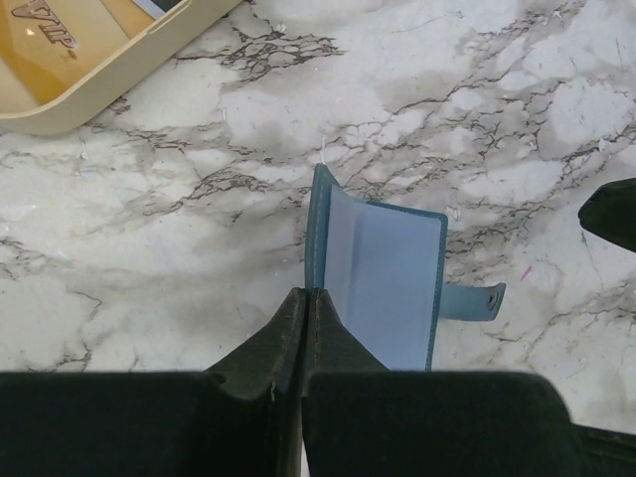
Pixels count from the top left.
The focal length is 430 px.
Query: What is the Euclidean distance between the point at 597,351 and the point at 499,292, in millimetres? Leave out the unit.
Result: 90
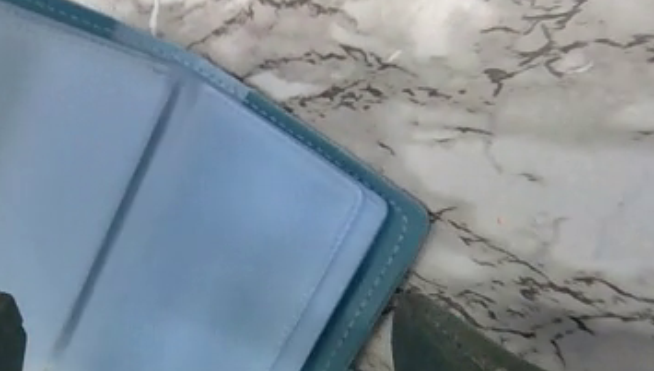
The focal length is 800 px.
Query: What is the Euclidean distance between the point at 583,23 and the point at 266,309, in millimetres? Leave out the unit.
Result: 93
